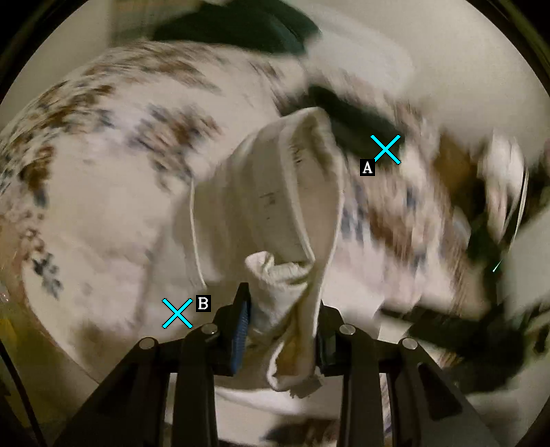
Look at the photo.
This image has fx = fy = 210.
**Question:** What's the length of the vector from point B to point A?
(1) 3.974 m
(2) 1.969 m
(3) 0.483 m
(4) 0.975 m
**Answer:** (3) 0.483 m

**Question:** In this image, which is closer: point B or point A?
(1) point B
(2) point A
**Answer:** (1) point B

